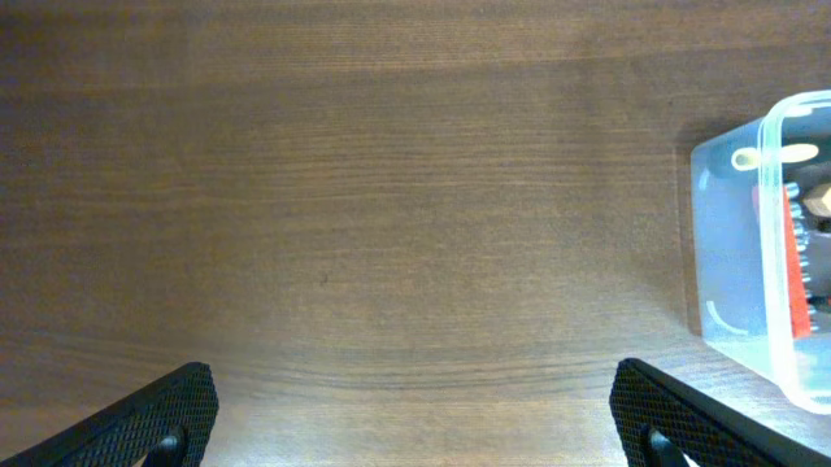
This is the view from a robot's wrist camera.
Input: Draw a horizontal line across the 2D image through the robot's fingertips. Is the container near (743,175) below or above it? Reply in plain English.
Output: In the 2D image, the container near (743,175) is above the robot's fingertips.
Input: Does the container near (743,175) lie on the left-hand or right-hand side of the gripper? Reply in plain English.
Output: The side of the gripper that the container near (743,175) is on is the right.
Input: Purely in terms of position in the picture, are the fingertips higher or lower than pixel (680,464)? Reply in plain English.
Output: In the picture, the fingertips appear higher than pixel (680,464).
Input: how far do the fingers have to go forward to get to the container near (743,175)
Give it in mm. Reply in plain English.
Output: Ignoring sideways offset, the container near (743,175) is ahead of the fingertips along the gripper's axis by 207 millimeters.
